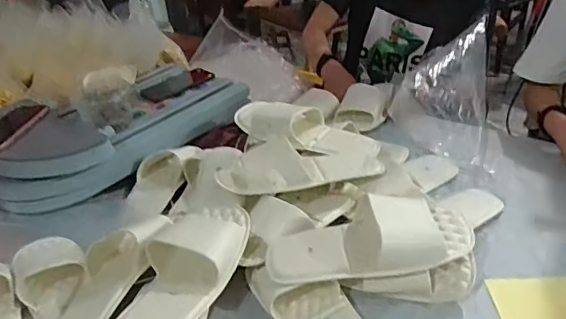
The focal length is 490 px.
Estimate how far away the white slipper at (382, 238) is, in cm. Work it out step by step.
Edge pixels: (266, 251), (474, 233)
Real size across the line of sight ~ 27.3 cm
Size in the image = sqrt((474 - 266)**2 + (251 - 233)**2) = 209 px
Distance from the camera = focal length * real size / size in the image = 490 * 27.3 / 209 = 64.0 cm
